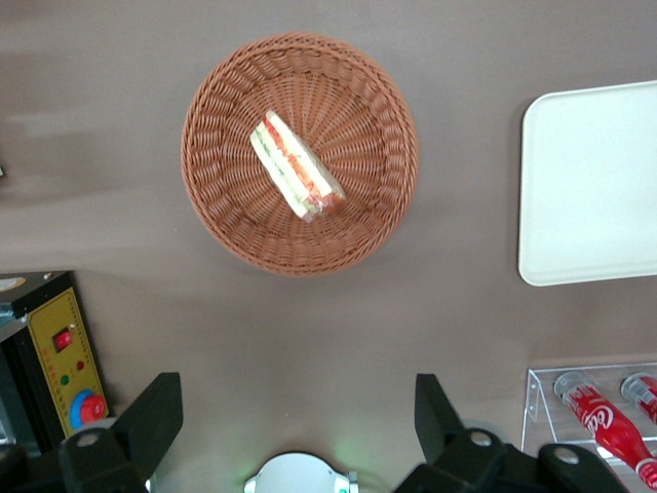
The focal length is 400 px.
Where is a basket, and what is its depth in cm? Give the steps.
Pixel: (332, 92)
Endpoints: (299, 33), (299, 275)
Size in pixels = 275 - 33 = 242 px
True size ≈ 29.2 cm
Distance = focal length × true size / size in pixels = 400 × 29.2 / 242 = 48.3 cm
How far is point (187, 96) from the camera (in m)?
0.522
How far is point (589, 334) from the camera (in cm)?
61.6
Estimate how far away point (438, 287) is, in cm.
59.7
